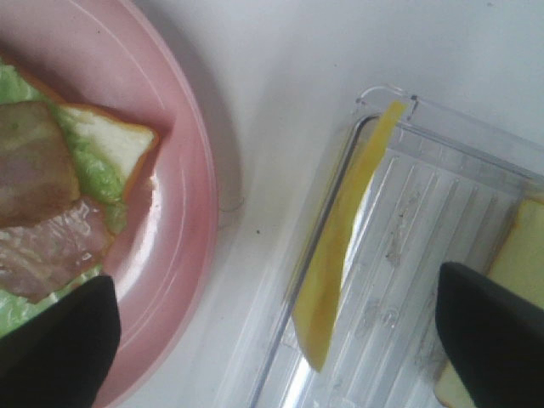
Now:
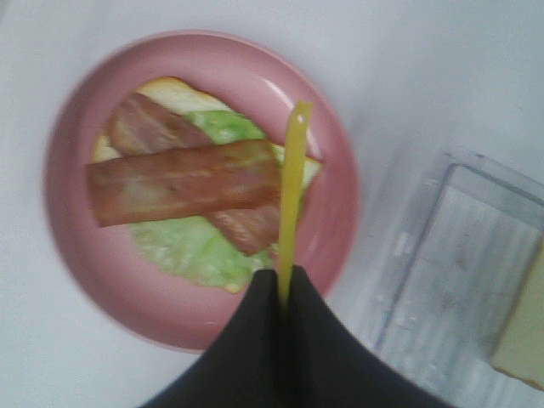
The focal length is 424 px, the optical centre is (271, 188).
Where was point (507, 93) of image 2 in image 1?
out of view
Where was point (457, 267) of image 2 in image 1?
[387, 263]
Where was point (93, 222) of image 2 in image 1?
out of view
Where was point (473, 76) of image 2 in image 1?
out of view
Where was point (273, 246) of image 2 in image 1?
[82, 276]
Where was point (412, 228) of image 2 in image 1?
[318, 215]
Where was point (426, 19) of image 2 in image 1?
out of view
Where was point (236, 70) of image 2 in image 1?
out of view
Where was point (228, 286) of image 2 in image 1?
hidden
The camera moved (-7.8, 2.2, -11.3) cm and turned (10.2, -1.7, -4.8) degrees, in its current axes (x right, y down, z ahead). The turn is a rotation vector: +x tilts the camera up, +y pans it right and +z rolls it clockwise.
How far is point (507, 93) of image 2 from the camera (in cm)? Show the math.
In image 1: out of view, so can't triangulate
Estimated depth ≈ 32.1 cm
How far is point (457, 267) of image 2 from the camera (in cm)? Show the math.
In image 1: (387, 263)
Lens distortion: small
With the camera's turn undone = (387, 263) rotated by (-10.2, 1.7, 4.8) degrees = (397, 356)
Parallax in y = 356 − 267 = 89 px
Pixels from centre = 356 − 188 = 168 px
Depth = (focal length × move down − pixels from centre × move ahead) ÷ parallax = (424 × 2.2 − 168 × (-11.3)) ÷ 89 = (932.8 − (-1898.4)) ÷ 89 = 2831.2 ÷ 89 = 31.8 cm
